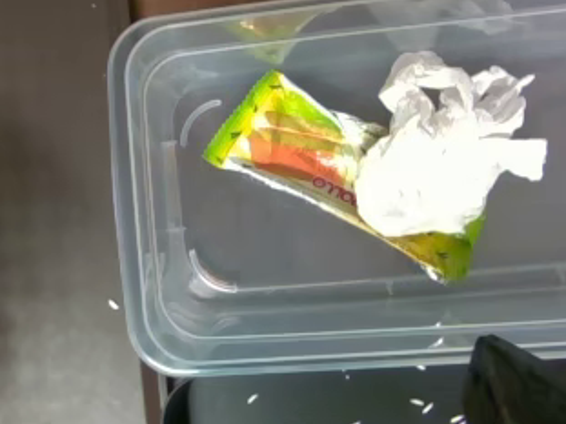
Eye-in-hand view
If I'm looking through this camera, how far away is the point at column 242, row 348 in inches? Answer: 10.0 inches
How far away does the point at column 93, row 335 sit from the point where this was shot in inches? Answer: 12.1 inches
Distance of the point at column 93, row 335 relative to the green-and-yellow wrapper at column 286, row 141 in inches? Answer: 5.7 inches
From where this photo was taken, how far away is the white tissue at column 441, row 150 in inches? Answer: 10.8 inches
